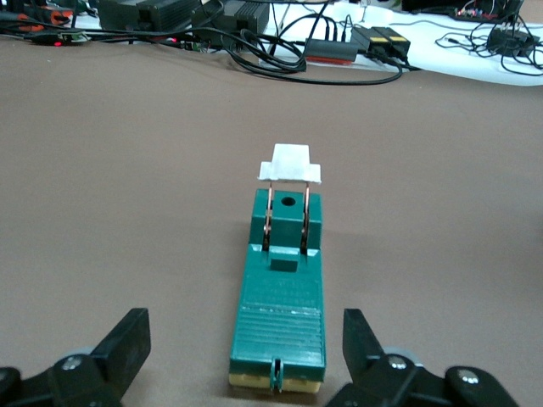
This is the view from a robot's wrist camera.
Question: The surface at 291,216 further away than the surface at 500,36?
Answer: no

Question: Where along the depth axis is the surface at 61,393, counting from the camera? (in m)
Answer: 0.092 meters

Question: Between the surface at 150,229 and the surface at 471,51, which is further from where the shot was taken?
Answer: the surface at 471,51

Question: Who's closer to the camera, the surface at 222,106 or the surface at 523,342?
Answer: the surface at 523,342

Question: What is the distance between the surface at 523,342 and the surface at 471,51, measured point to point? (in m)
Answer: 0.730 meters

